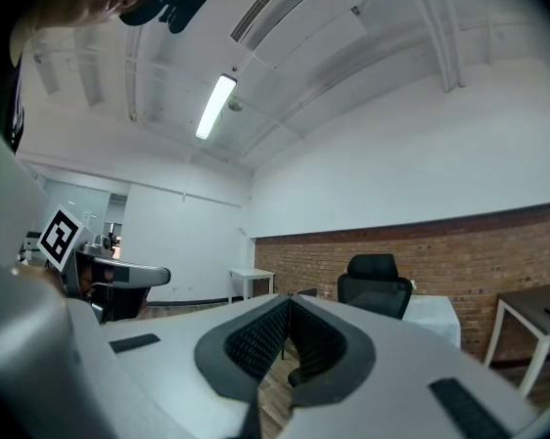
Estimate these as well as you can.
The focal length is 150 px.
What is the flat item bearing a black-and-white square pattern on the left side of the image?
It is a printed fiducial marker.
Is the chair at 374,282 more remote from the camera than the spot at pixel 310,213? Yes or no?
no
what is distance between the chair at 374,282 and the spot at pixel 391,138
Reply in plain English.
~1.42 meters
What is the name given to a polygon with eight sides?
An octagon
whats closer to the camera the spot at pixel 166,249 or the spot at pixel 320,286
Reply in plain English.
The closer one is the spot at pixel 320,286.
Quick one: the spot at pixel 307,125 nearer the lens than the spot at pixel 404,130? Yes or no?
no
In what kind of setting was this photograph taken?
An indoor office or workspace
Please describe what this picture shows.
The picture is a wide-angle view of an indoor room with pale tables, dark office seating, white upper walls, a strip of exposed brick and a lit ceiling lamp.
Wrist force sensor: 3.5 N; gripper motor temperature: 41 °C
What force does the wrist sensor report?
The wrist sensor reports a force of 3.5 N.
